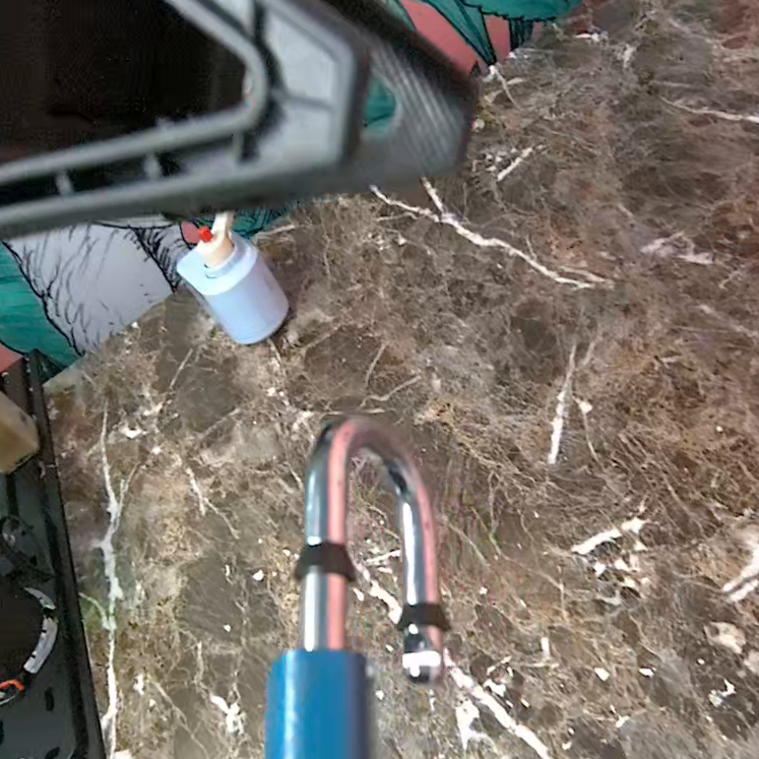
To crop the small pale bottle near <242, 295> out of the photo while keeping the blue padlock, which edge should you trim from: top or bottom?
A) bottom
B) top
B) top
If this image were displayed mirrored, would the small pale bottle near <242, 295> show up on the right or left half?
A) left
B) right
B) right
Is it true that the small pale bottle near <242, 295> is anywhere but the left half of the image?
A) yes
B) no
B) no
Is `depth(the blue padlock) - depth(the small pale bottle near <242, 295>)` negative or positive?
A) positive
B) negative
B) negative
